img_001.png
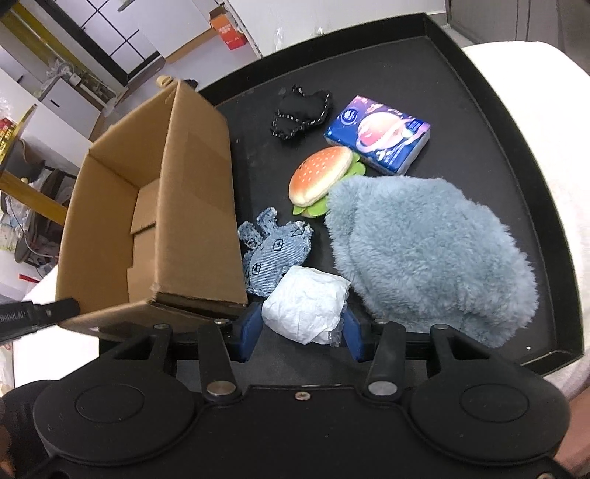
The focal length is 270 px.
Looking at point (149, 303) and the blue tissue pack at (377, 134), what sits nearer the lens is point (149, 303).
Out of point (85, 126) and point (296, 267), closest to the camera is point (296, 267).
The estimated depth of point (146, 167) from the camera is 0.270 m.
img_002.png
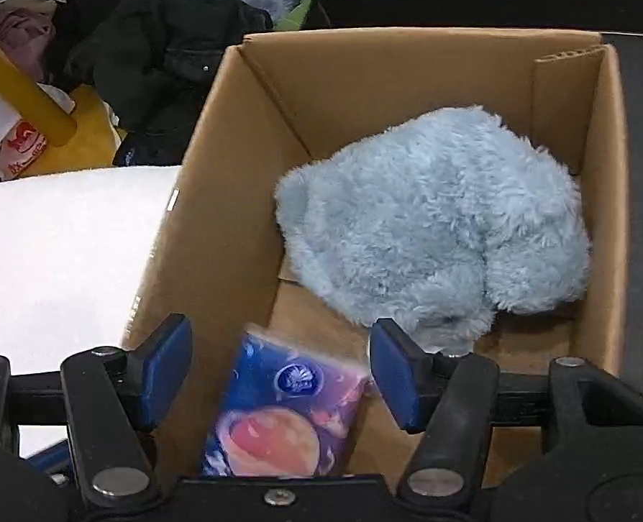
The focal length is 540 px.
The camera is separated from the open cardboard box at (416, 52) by 0.189 m.
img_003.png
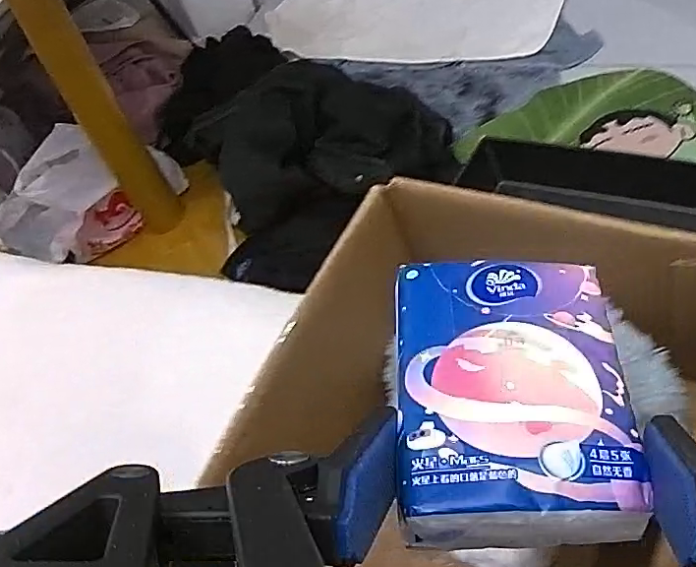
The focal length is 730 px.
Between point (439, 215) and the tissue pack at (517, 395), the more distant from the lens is point (439, 215).
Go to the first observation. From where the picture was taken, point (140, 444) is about 0.033 m away.
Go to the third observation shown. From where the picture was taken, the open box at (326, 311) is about 0.290 m away.
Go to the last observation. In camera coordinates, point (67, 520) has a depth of 0.086 m.
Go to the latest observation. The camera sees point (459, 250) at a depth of 0.307 m.
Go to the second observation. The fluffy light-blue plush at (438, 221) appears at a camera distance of 0.181 m.
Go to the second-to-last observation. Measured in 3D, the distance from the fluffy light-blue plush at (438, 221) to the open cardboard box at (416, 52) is 0.065 m.
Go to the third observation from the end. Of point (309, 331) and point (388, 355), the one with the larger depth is point (309, 331).
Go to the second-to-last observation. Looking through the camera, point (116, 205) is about 0.336 m away.
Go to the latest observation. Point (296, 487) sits 0.103 m from the camera.
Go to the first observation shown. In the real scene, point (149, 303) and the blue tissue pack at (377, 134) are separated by 0.192 m, point to point.
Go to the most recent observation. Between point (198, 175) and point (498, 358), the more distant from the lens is point (198, 175).
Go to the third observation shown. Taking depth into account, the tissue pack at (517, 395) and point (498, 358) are 0.009 m apart.
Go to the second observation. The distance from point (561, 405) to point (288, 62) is 0.180 m.
